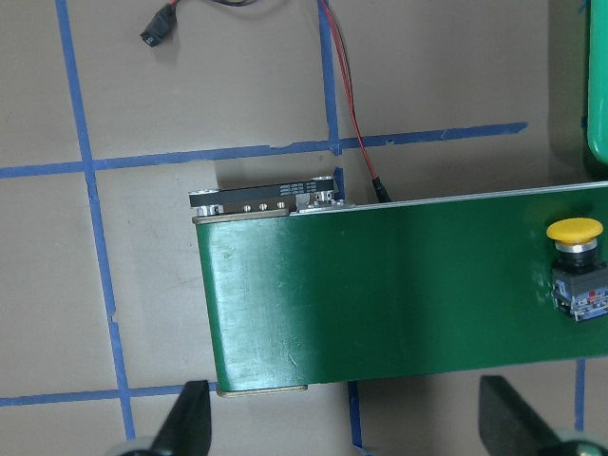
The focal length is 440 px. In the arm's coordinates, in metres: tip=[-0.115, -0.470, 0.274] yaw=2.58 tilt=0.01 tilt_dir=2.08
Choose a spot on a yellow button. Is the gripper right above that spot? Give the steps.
Yellow button: pixel (571, 230)
Going straight down, the gripper lands at: (320, 269)
Gap right in the image ≈ 0.200 m
Gap up in the image ≈ 0.029 m
Image right, in the arm's axes = (cos(yaw), sin(yaw)) = (cos(2.58), sin(2.58)) = (-0.846, 0.533)
Image up, in the arm's axes = (-sin(yaw), cos(yaw)) = (-0.533, -0.846)
Move = gap right × image right + gap up × image up = 0.200 × (-0.846, 0.533) + 0.029 × (-0.533, -0.846) = (-0.185, 0.082) m
Target = tip + move = (-0.115, -0.470) + (-0.185, 0.082) = (-0.300, -0.388) m
Length of the move = √((-0.185)² + 0.082²) = 0.202 m
Lined up (within 0.02 m)? 0.202 ≥ 0.02, so no
